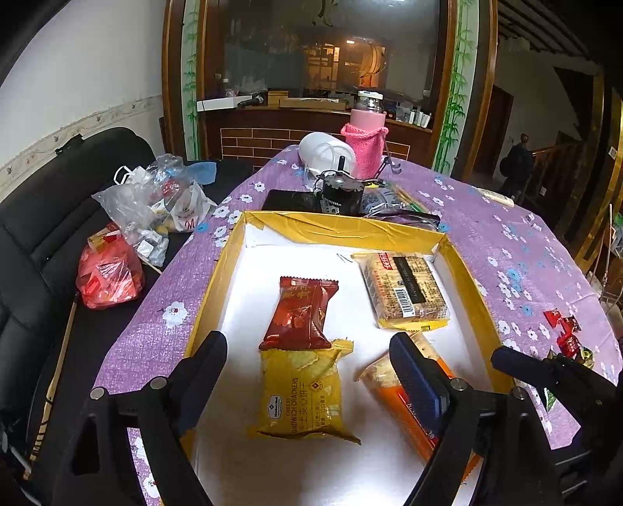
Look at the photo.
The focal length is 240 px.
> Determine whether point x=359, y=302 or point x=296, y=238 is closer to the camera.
point x=359, y=302
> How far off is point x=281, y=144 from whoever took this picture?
41.3 in
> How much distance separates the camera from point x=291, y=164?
17.4 in
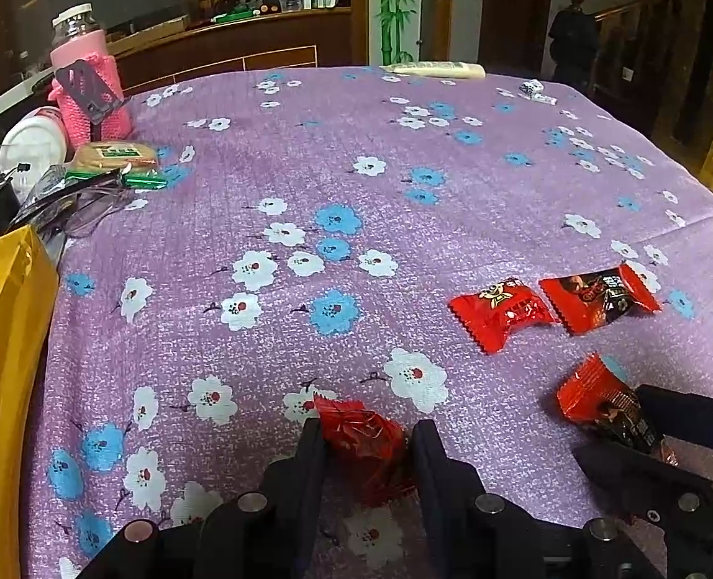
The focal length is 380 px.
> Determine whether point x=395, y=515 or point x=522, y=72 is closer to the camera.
point x=395, y=515
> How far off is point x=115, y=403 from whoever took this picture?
5.0 in
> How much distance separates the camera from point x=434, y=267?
7.2 in
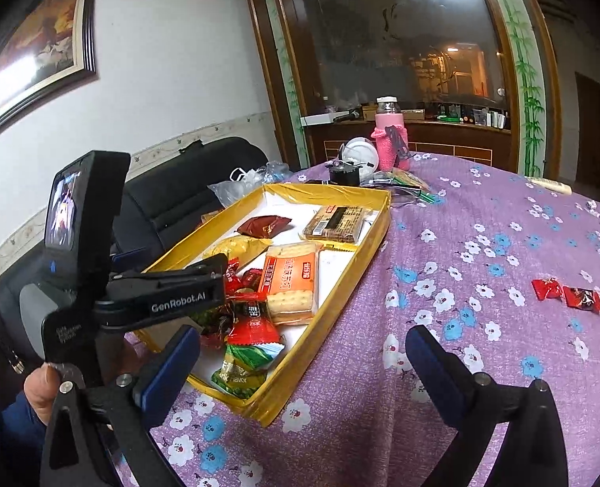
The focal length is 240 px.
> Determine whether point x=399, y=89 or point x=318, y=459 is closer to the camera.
point x=318, y=459
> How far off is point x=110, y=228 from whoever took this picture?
4.0 in
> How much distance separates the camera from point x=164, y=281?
5.1 in
